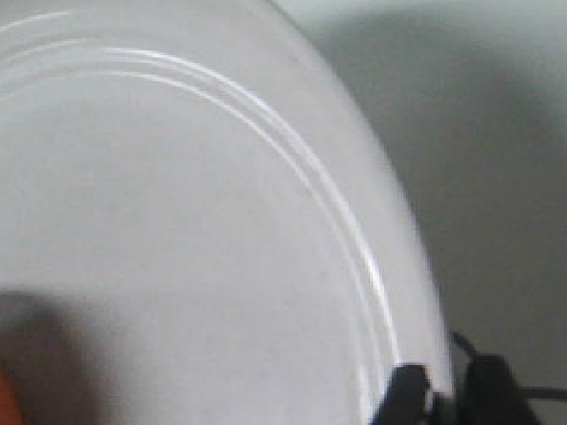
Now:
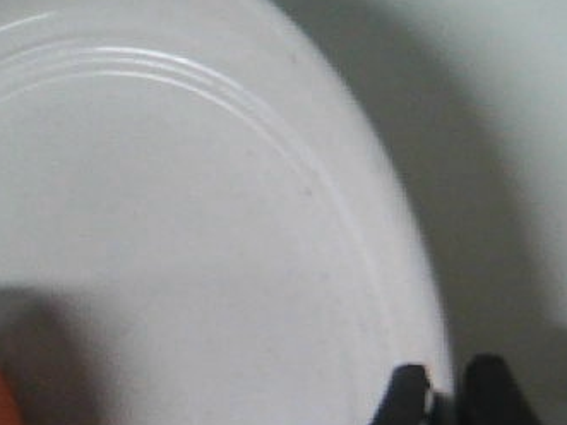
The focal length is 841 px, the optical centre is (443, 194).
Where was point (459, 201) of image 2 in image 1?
out of view
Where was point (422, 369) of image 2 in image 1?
on the gripper
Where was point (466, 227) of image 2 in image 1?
out of view
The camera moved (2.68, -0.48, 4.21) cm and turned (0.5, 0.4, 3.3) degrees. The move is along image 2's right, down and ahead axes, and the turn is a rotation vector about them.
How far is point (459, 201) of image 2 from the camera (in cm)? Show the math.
Same point in image 1: out of view, so can't triangulate
Depth by eye ~ 15.7 cm
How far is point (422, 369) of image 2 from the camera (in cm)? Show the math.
Same point in image 1: it moves with the camera, so can't triangulate
Depth by eye ~ 11.0 cm
